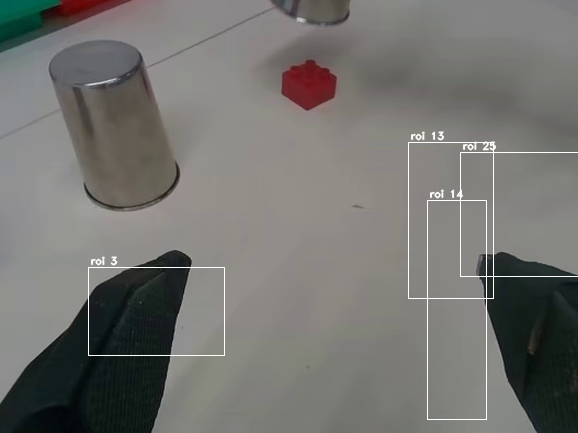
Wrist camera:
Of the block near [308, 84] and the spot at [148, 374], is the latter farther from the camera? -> no
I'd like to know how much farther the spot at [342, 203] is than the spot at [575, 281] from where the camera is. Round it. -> It's 21 cm farther away.
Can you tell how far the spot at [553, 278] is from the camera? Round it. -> Approximately 8 cm.
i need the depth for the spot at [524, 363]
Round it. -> It's 8 cm away.
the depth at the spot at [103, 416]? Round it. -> The spot at [103, 416] sits about 6 cm away.
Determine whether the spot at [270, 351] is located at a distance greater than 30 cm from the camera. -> no
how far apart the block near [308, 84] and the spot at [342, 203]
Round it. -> My estimate is 11 cm.
